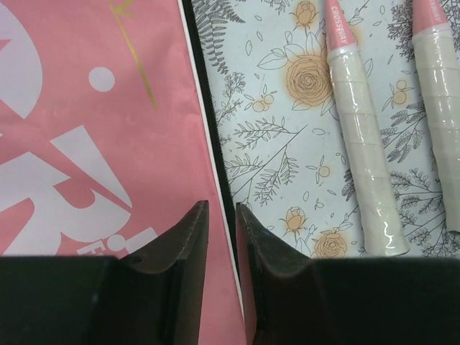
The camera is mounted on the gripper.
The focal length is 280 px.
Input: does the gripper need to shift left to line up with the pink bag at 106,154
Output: Yes
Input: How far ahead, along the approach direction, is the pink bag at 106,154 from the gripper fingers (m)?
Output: That'd be 0.05 m.
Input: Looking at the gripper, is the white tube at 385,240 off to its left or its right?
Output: From what I can see, right.
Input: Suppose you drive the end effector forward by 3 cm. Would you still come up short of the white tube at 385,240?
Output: No
